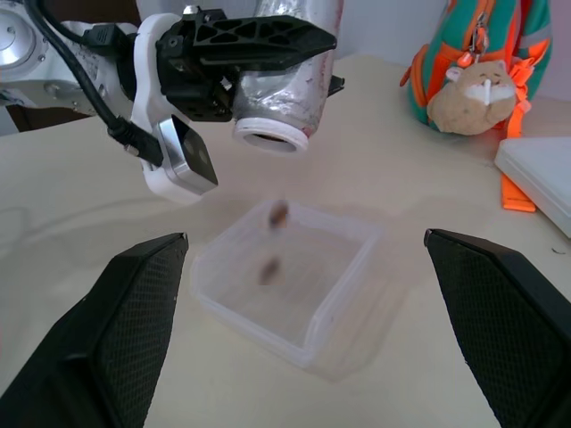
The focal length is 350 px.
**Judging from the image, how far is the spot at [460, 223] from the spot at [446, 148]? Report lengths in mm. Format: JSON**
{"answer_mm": 149}

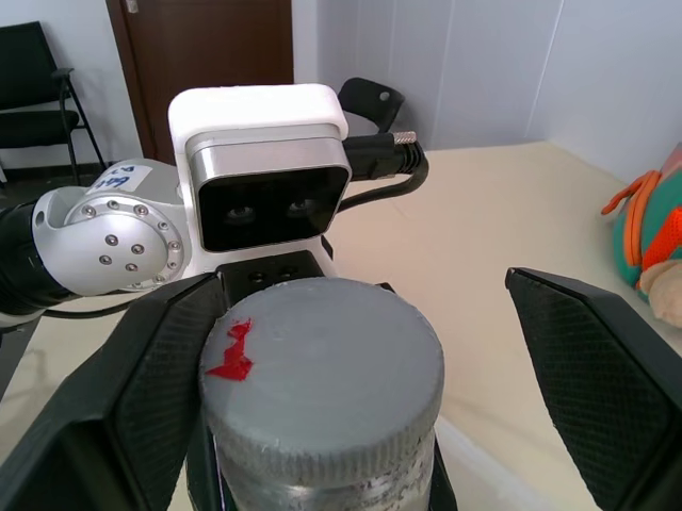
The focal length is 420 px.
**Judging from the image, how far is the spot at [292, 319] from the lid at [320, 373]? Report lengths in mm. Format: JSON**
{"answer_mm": 16}

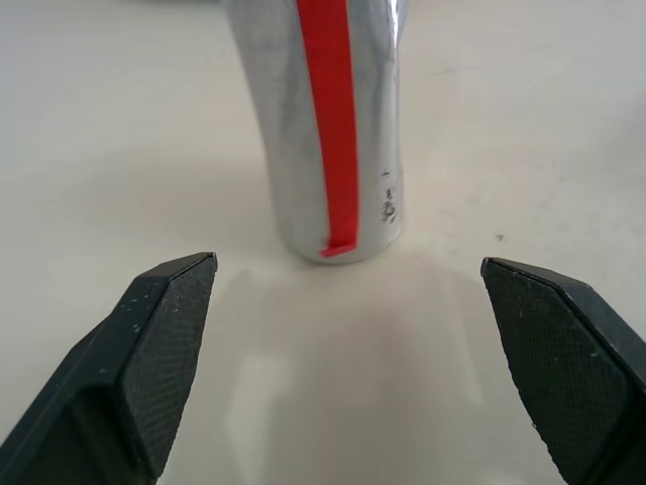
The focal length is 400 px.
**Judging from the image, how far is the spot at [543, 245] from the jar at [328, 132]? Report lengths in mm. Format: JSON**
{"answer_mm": 88}

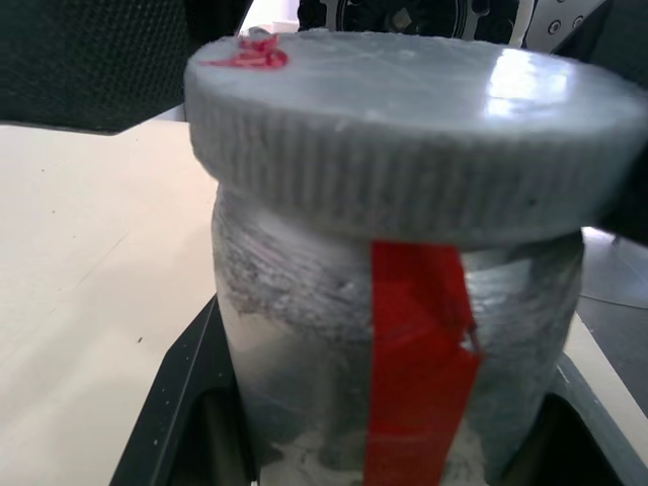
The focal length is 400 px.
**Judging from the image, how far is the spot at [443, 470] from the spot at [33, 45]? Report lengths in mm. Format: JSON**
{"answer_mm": 90}

